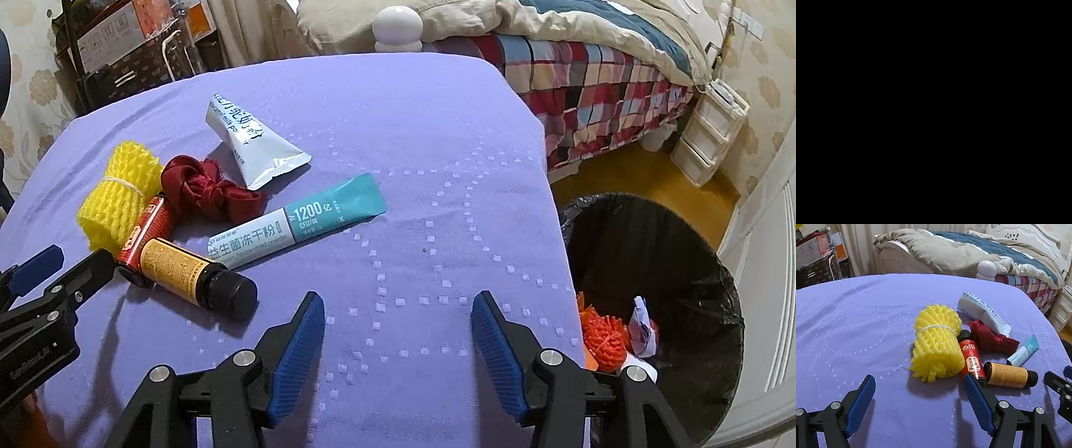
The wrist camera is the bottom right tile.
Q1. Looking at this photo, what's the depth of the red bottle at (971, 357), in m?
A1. 0.136

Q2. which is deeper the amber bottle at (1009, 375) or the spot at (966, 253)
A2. spot at (966, 253)

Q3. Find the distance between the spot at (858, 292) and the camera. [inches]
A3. 10.1

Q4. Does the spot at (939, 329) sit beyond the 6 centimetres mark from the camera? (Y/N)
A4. Y.

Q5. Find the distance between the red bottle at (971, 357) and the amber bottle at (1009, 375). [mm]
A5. 46

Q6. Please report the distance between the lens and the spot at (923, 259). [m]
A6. 0.496

